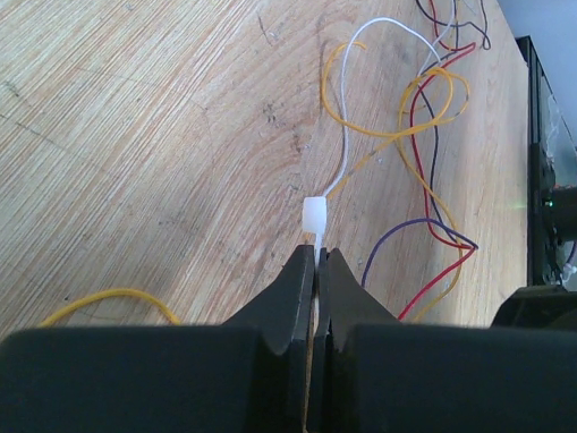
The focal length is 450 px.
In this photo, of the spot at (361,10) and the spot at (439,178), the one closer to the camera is the spot at (361,10).
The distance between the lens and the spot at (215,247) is 17.0 cm.
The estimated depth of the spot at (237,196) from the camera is 18.2 cm.
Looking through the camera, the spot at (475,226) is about 36.5 cm away.
